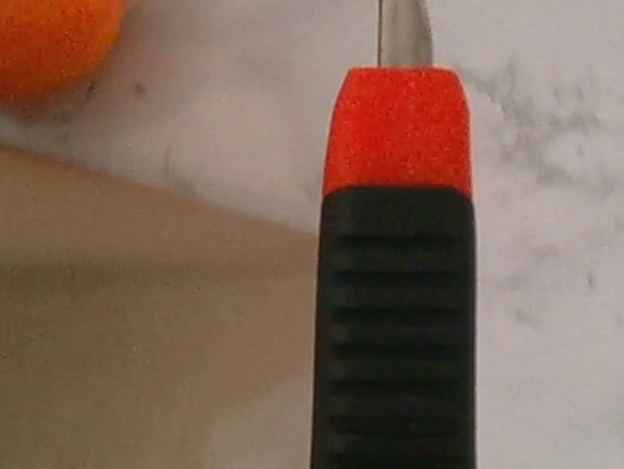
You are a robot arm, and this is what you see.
Q: How far off is the spot at pixel (342, 256) from whoever took this picture? In cm, please.
A: 6.7
Q: Depth reading at the black-handled knife located at (394, 394)? In cm, please.
A: 6.2
Q: the depth at the spot at pixel (376, 127)? In cm, please.
A: 7.0
Q: please estimate depth for the spot at pixel (254, 34)
In cm, please.
A: 25.6
Q: what depth is the spot at pixel (276, 138) at
In cm, please.
A: 25.3
